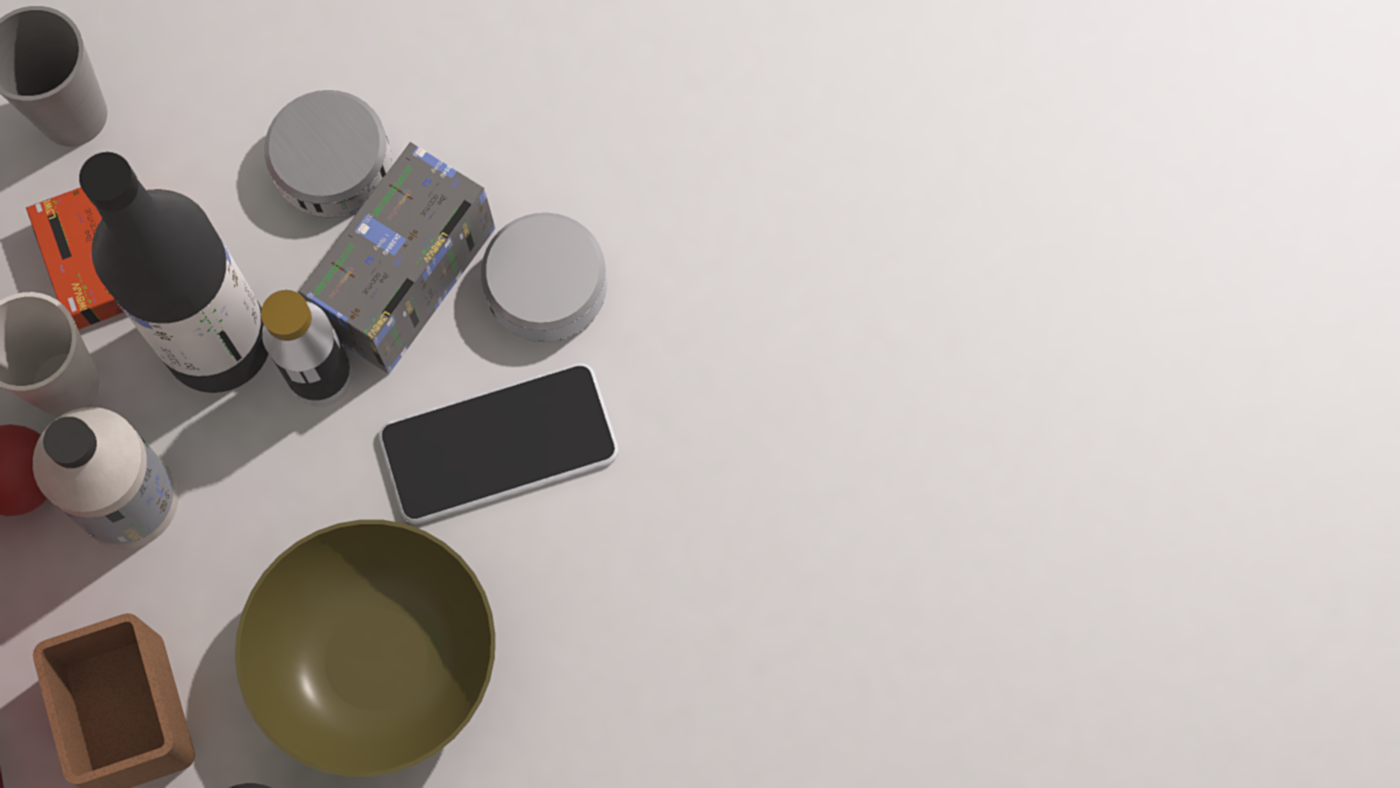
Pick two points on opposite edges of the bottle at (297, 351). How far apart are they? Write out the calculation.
Actual size ≈ 4.2 cm
Opposite edges: (276, 364), (333, 330)
Size in pixels = √((333 - 276)² + (364 - 330)²) = 66 px
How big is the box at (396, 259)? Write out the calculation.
Actual size ≈ 13.8 cm
Opposite edges: (339, 339), (459, 173)
Size in pixels = √((459 - 339)² + (339 - 173)²) = 205 px
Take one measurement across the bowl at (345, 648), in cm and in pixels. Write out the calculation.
Actual size ≈ 16.7 cm
Opposite edges: (235, 648), (494, 648)
Size in pixels = 494 - 235 = 259 px
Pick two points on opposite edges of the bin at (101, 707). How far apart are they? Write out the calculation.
Actual size ≈ 8.1 cm
Opposite edges: (50, 722), (176, 687)
Size in pixels = √((176 - 50)² + (722 - 687)²) = 131 px
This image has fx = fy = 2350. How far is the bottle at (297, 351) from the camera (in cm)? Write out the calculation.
Distance = focal length · actual size / size in pixels = 2350 · 4.2 / 66 = 149.5 cm
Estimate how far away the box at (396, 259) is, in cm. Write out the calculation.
Distance = focal length · actual size / size in pixels = 2350 · 13.8 / 205 = 158.2 cm
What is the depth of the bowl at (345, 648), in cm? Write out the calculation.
Distance = focal length · actual size / size in pixels = 2350 · 16.7 / 259 = 151.5 cm
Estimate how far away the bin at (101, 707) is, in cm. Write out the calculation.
Distance = focal length · actual size / size in pixels = 2350 · 8.1 / 131 = 145.3 cm
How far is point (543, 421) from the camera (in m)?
1.597
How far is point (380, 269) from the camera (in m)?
1.556
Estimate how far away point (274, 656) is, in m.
1.541
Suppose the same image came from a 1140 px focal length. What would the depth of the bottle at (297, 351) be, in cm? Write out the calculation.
Distance = focal length · actual size / size in pixels = 1140 · 4.2 / 66 = 72.5 cm
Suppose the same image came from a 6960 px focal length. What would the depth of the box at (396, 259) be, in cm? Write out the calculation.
Distance = focal length · actual size / size in pixels = 6960 · 13.8 / 205 = 468.5 cm
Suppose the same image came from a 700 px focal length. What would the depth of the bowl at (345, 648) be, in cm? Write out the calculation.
Distance = focal length · actual size / size in pixels = 700 · 16.7 / 259 = 45.1 cm
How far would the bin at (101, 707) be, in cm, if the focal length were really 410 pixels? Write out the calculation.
Distance = focal length · actual size / size in pixels = 410 · 8.1 / 131 = 25.4 cm
